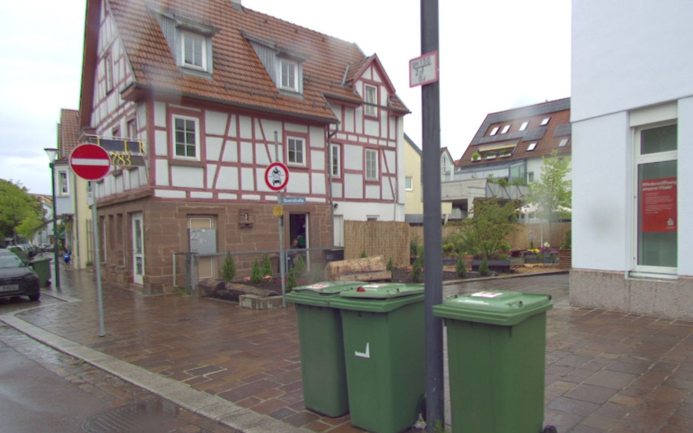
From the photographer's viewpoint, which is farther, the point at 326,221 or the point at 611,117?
the point at 326,221

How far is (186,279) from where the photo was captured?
13039 mm

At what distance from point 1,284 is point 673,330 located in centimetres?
1593

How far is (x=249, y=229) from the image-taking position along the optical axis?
15711mm

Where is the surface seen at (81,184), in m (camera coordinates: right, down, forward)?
(-15.70, -1.81, 29.58)

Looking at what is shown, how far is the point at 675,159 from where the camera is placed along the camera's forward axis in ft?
24.7

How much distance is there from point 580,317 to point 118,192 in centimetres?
1466

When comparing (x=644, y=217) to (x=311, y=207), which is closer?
(x=644, y=217)

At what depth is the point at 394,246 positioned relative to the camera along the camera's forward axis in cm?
1831

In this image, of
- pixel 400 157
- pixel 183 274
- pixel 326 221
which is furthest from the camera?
pixel 400 157

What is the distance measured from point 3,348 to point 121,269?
9001 millimetres

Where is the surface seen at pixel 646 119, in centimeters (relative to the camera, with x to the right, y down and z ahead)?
(488, -154, 785)

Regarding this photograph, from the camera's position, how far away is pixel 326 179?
17.9 metres

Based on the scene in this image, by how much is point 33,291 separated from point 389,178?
13.8 m

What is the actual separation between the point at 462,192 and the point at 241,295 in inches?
1317

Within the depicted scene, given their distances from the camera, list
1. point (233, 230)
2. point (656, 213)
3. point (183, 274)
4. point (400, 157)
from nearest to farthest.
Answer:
point (656, 213) < point (183, 274) < point (233, 230) < point (400, 157)

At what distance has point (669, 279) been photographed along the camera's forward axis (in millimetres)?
7253

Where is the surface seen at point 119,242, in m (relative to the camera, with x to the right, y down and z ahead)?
(-7.80, 0.89, 17.03)

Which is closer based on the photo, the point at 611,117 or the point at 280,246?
the point at 611,117

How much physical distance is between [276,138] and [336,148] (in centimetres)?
388

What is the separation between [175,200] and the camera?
14.2 m

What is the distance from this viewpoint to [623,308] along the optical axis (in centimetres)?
785

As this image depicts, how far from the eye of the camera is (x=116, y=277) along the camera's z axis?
16794mm
